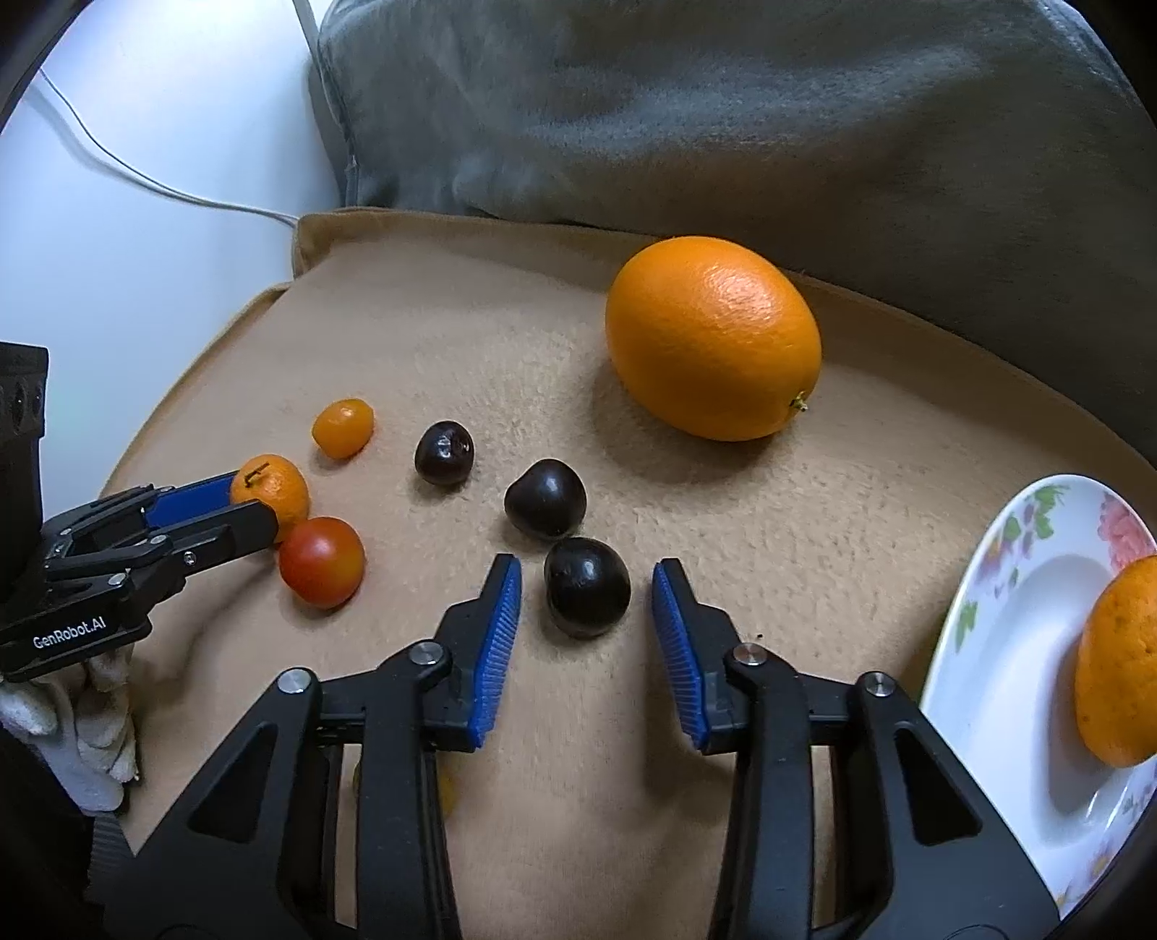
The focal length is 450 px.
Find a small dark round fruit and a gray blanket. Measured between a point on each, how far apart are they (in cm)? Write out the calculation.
Small dark round fruit: pixel (588, 582), depth ≈ 11.1 cm
Gray blanket: pixel (809, 122), depth ≈ 10.5 cm
Offset across the image ≈ 16.5 cm
Depth offset = 11.1 - 10.5 = 0.6 cm
Total distance = √(offset across the image² + depth offset²) = √(16.5² + 0.6²) = 16.5 cm
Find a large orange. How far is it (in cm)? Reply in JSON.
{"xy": [713, 340], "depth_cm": 11.4}
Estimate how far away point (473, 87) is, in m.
0.172
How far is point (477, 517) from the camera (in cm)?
15.1
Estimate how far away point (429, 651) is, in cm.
7.6
